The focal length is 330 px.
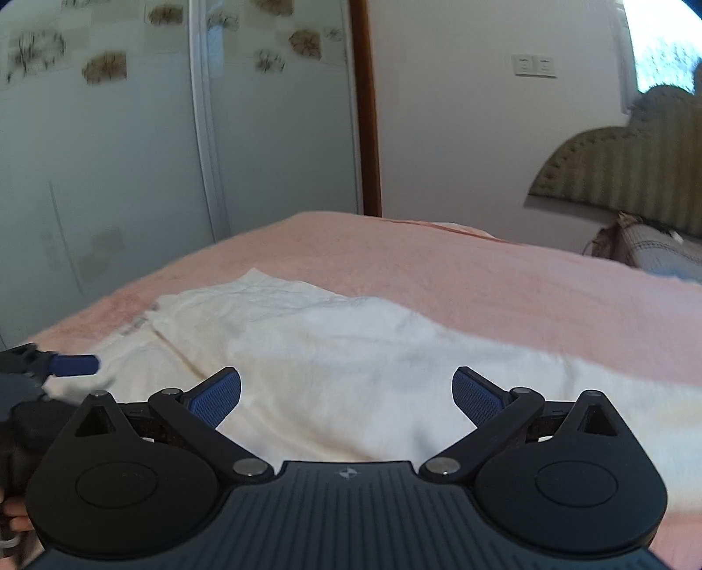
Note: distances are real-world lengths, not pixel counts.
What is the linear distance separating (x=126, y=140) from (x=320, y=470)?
92.3 cm

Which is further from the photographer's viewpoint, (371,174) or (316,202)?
(371,174)

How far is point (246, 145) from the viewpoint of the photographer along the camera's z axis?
0.960m

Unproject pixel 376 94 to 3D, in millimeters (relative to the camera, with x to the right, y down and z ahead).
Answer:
(126, -946, 1333)

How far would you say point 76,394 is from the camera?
0.236m

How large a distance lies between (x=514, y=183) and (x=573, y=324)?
1038mm

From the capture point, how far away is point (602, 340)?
0.971 feet

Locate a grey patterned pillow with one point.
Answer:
(658,254)

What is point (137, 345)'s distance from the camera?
31.2 centimetres

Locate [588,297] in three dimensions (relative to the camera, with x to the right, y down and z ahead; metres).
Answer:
(0.335, 0.003, 0.374)

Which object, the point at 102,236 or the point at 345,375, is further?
the point at 102,236

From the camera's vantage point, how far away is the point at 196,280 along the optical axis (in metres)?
0.472

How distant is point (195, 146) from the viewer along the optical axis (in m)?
0.810

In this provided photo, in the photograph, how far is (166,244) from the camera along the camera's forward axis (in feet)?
2.706

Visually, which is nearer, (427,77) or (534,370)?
(534,370)

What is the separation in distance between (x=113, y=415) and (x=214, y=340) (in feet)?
0.776

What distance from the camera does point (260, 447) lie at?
0.185 m

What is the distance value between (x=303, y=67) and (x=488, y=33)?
763 mm
